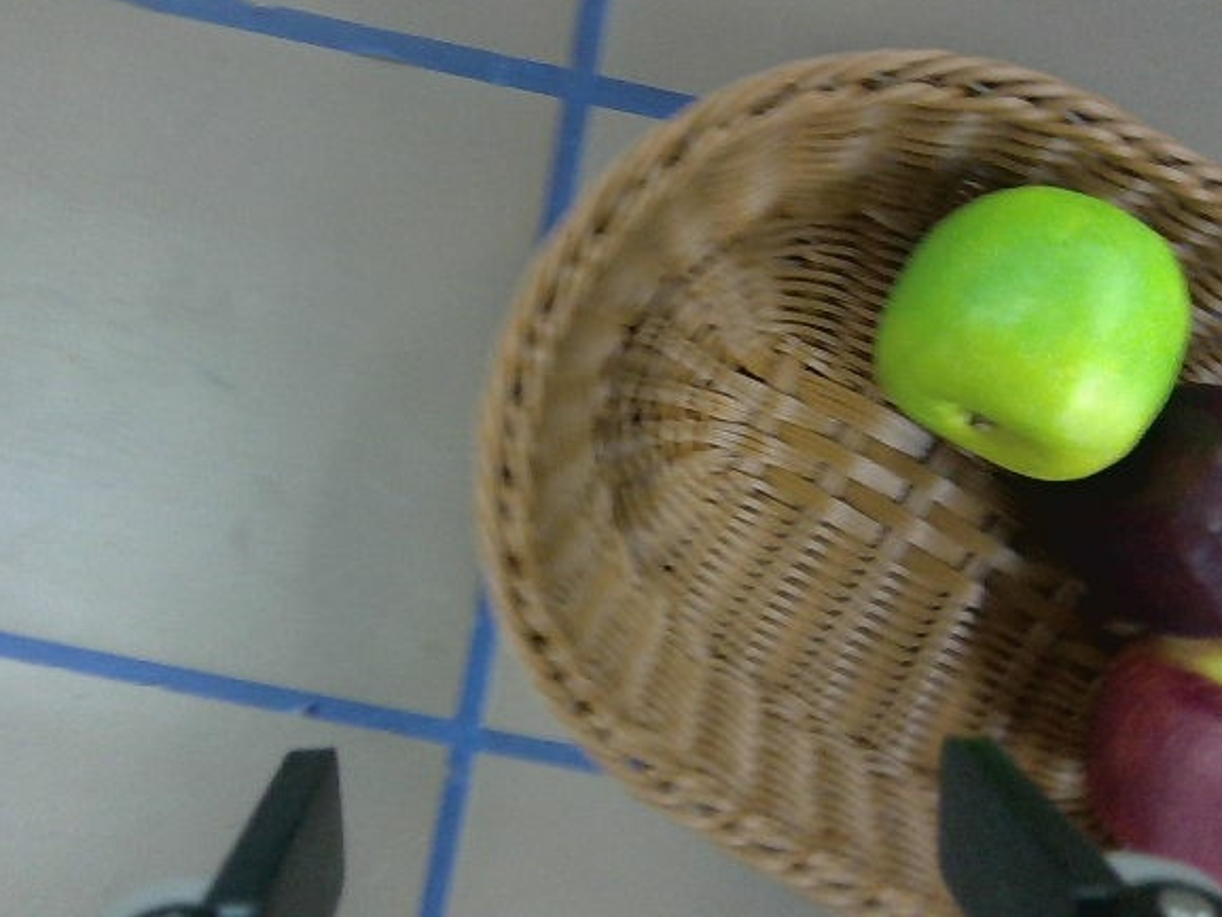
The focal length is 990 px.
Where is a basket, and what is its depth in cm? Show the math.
Position in the image: (517, 515)
Edges: (702, 831), (973, 60)
Span in the image = sqrt((973 - 702)^2 + (831 - 60)^2) = 817 px
Physical span: about 23.6 cm
Depth = focal length * physical span / span in the image = 990 * 23.6 / 817 = 28.6 cm
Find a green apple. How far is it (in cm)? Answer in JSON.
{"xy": [1032, 333], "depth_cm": 27.3}
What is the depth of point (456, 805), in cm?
36.9
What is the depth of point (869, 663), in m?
0.35
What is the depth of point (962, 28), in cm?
32.6
